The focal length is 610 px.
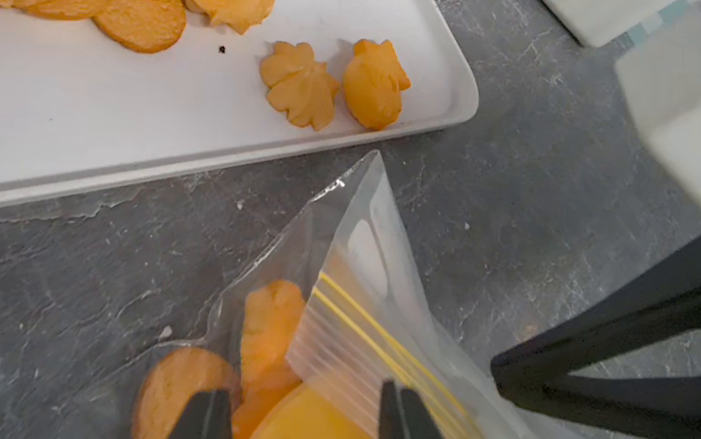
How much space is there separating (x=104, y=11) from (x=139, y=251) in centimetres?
9.0

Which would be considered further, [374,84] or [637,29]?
[637,29]

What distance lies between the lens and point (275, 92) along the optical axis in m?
0.273

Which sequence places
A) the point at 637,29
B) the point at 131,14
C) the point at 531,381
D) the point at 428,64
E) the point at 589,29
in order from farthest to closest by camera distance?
the point at 637,29, the point at 589,29, the point at 428,64, the point at 131,14, the point at 531,381

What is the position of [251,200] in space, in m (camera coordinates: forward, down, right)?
(0.252, -0.009, -0.041)

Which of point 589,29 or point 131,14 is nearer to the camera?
point 131,14

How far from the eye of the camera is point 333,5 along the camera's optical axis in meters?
0.334

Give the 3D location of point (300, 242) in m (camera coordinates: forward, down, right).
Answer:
(0.252, 0.007, -0.021)

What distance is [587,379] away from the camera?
19.9 centimetres

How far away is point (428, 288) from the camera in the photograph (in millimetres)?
300

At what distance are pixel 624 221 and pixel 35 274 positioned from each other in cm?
39.4

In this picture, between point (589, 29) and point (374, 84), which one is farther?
point (589, 29)

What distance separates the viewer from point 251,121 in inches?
10.34

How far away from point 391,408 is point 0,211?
0.488 feet

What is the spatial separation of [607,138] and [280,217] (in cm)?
34.2

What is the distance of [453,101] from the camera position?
0.374 metres

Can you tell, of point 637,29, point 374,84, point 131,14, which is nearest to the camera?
point 131,14

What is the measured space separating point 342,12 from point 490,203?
0.435ft

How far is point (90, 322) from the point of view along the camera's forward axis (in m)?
0.194

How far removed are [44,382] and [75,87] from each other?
9.4 centimetres

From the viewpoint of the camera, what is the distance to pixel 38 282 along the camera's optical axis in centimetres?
18.7

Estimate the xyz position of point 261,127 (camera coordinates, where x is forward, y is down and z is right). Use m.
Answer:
(0.267, -0.039, -0.040)

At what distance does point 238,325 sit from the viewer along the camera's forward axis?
22.6 centimetres
